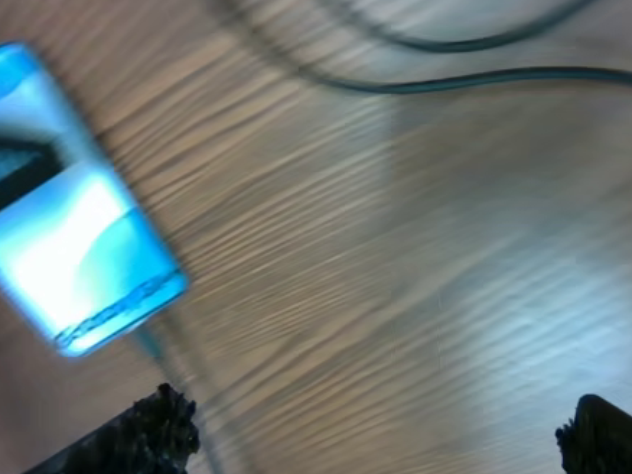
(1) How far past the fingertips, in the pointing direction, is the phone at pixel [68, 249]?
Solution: For the fingertips to be even with the phone, the arm must advance 16.7cm.
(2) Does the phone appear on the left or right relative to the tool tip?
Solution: To center on the phone, the arm must translate left.
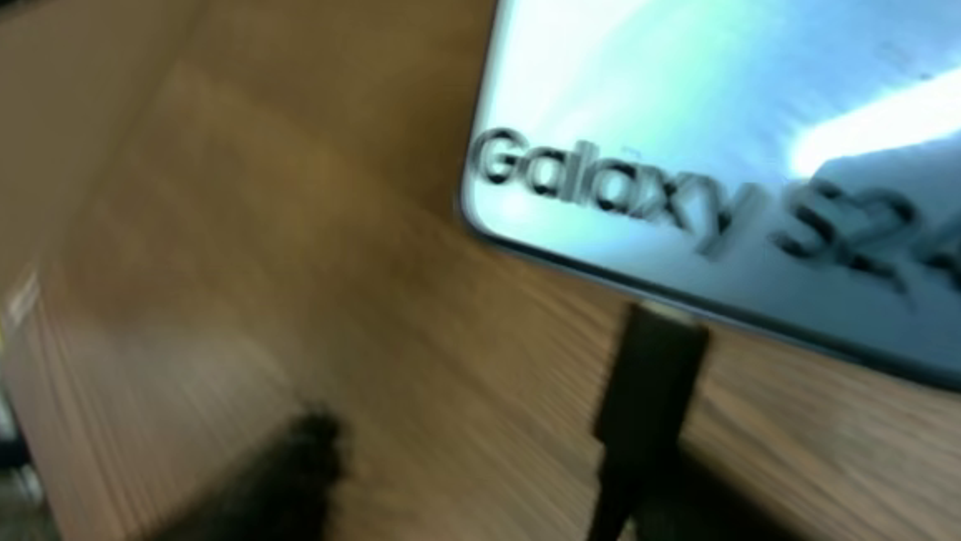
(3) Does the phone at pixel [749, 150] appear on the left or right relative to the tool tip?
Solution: To center on the phone at pixel [749, 150], the arm must translate right.
